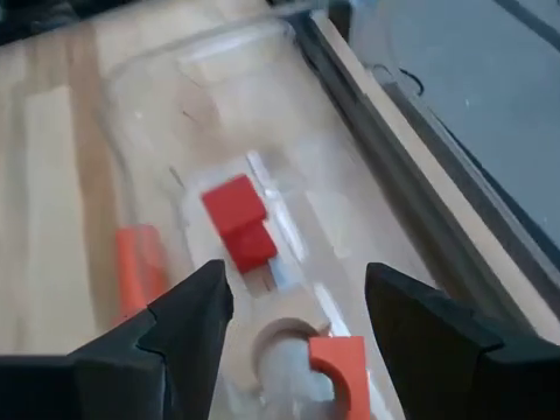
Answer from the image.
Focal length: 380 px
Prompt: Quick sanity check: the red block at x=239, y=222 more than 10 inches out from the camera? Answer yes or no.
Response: No

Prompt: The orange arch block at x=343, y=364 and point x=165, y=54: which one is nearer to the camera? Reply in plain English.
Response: The orange arch block at x=343, y=364 is closer to the camera.

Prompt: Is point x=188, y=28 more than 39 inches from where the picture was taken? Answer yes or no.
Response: No

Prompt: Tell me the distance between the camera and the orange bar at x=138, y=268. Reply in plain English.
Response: Depth: 9.3 inches.

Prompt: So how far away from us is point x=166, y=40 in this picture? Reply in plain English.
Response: It's about 15.6 inches away.

